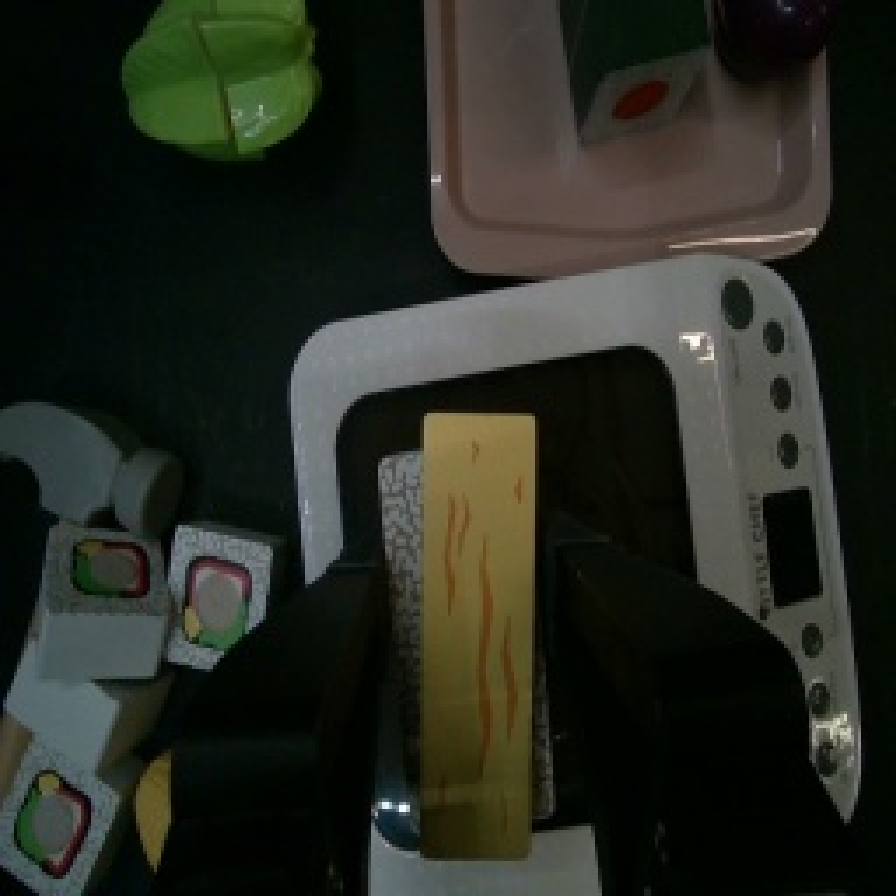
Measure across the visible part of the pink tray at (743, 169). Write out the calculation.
Physical span ~ 14.4 cm
Edges: (432, 138), (827, 138)
Span in the image = 827 - 432 = 395 px
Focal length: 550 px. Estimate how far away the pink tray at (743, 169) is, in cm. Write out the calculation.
Depth = focal length * physical span / span in the image = 550 * 14.4 / 395 = 20.1 cm
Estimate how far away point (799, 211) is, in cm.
19.7
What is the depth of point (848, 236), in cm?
20.3
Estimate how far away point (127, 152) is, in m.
0.217
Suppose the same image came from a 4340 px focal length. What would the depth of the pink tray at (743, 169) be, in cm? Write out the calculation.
Depth = focal length * physical span / span in the image = 4340 * 14.4 / 395 = 158.2 cm
